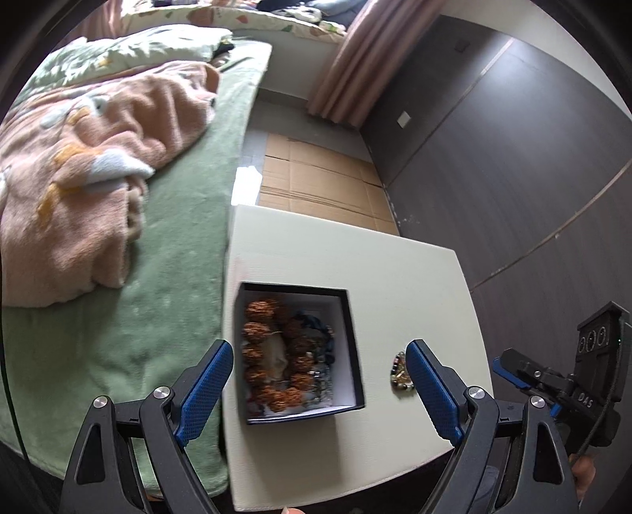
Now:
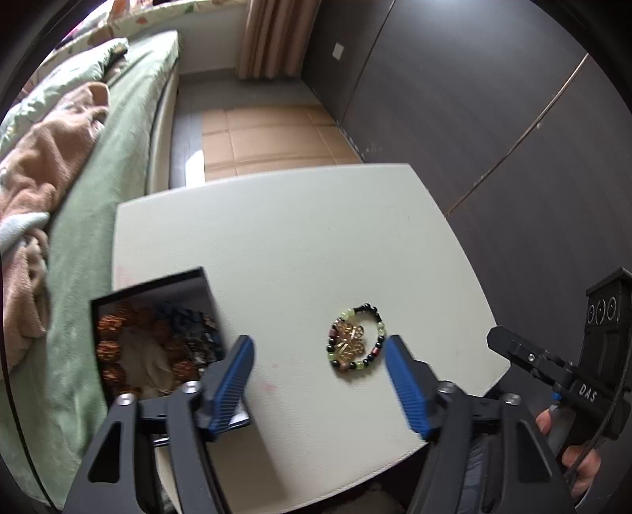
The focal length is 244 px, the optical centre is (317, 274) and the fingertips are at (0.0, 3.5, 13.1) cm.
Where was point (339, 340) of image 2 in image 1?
[399, 367]
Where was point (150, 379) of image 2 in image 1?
[274, 365]
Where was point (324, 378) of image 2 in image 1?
[386, 392]
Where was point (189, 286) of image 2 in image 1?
[320, 300]
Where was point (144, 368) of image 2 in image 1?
[269, 355]
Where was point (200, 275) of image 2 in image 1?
[340, 295]
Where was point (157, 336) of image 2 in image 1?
[291, 331]
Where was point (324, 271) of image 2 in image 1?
[396, 317]
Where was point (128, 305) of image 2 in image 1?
[276, 298]
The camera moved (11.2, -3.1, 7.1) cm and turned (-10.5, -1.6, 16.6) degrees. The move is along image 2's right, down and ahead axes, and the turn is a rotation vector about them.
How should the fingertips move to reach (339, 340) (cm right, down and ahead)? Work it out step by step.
Match in image 1: (399, 367)
Lens distortion: too large to triangulate
Estimated depth ~ 21.8 cm
Right of the camera = (x - centre x) * depth / focal length = (339 - 317) * 21.8 / 244 = 2.0 cm
Down from the camera = (y - centre y) * depth / focal length = (340 - 274) * 21.8 / 244 = 5.9 cm
From the fingertips = (right, down, depth) - fingertips = (2.0, 5.9, 21.8) - (0.0, 3.5, 13.1) = (2.0, 2.4, 8.7) cm
Between the fingers? no
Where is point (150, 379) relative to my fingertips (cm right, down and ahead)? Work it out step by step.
Match in image 1: (274, 365)
Lens distortion: too large to triangulate
Estimated depth ~ 13.7 cm
Right of the camera ~ -12.4 cm
Down from the camera ~ 7.8 cm
From the fingertips = (right, down, depth) - fingertips = (-12.4, 7.8, 13.7) - (0.0, 3.5, 13.1) = (-12.4, 4.3, 0.6) cm
Between the fingers? no
